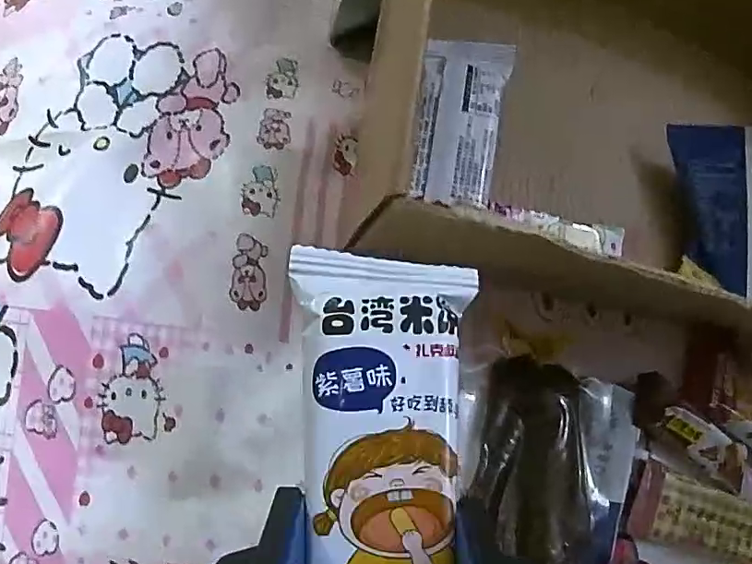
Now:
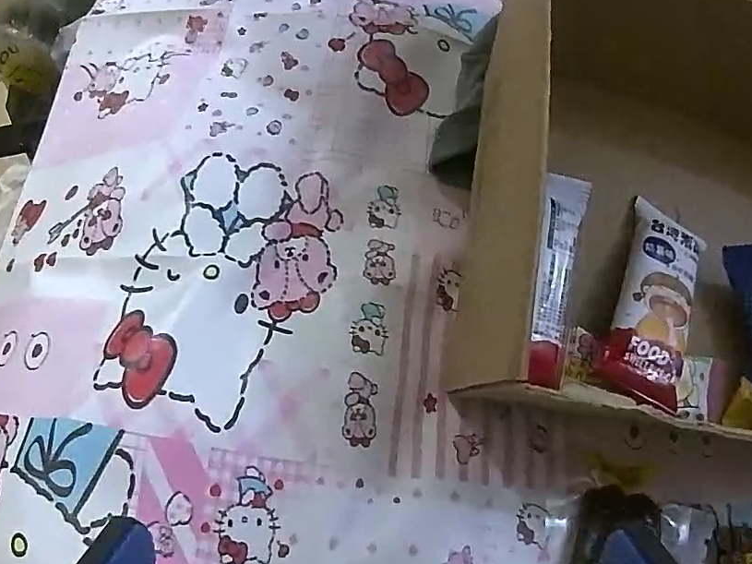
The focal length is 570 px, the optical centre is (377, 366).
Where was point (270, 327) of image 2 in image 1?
[159, 193]
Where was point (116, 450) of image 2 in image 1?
[0, 326]
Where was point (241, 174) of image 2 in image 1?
[138, 53]
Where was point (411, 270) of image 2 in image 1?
[308, 135]
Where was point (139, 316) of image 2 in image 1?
[29, 193]
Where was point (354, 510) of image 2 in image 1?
[243, 378]
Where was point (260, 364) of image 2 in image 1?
[147, 229]
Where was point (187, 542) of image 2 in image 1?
[70, 420]
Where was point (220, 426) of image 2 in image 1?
[103, 294]
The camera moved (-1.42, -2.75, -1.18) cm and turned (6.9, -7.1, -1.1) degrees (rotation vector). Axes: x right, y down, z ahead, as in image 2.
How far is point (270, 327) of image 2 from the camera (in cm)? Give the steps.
In image 1: (159, 193)
Lens distortion: too large to triangulate
Depth: about 23.6 cm
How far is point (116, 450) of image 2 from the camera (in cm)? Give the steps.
In image 1: (0, 326)
Lens distortion: too large to triangulate
Depth: about 20.8 cm
